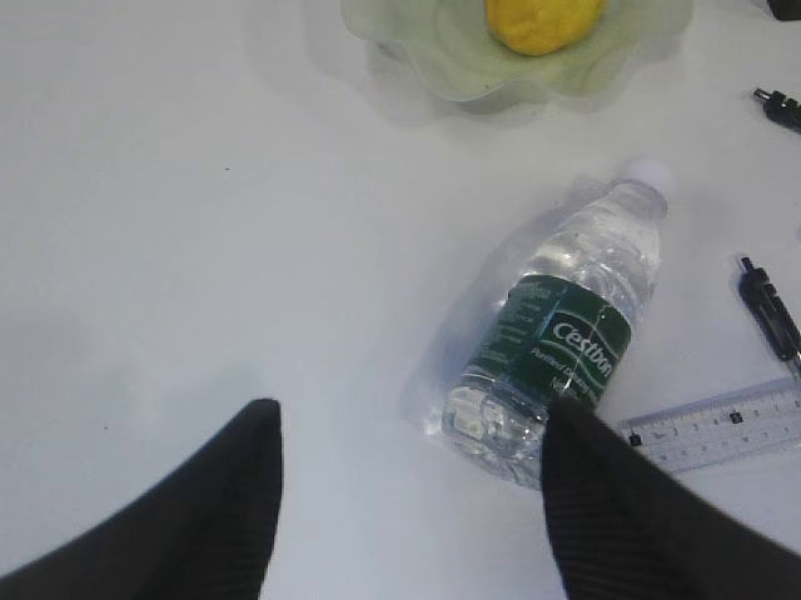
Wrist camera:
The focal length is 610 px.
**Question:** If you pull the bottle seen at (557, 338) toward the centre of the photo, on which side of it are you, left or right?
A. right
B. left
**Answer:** B.

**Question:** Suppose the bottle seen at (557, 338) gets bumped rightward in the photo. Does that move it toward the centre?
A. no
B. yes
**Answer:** A.

